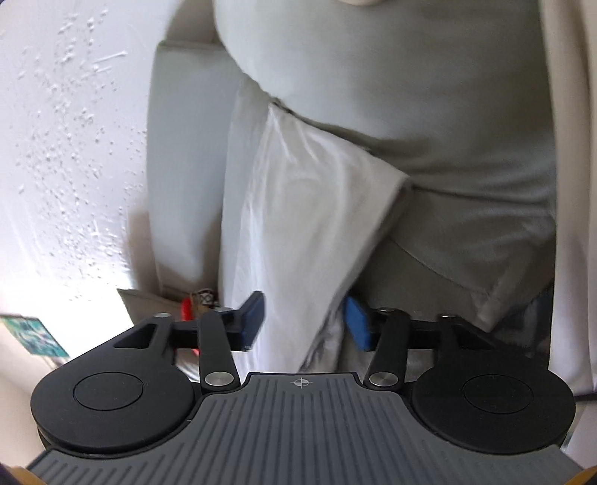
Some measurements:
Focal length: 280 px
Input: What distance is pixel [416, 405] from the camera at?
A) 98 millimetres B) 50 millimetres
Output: B
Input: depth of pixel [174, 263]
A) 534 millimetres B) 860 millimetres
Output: B
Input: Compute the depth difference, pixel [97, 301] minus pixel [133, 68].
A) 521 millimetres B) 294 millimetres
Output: A
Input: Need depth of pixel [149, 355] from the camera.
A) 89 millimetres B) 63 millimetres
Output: B
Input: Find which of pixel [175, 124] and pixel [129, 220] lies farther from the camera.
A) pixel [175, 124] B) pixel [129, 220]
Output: B
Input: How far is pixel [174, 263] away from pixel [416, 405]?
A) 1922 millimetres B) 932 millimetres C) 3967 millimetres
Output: B
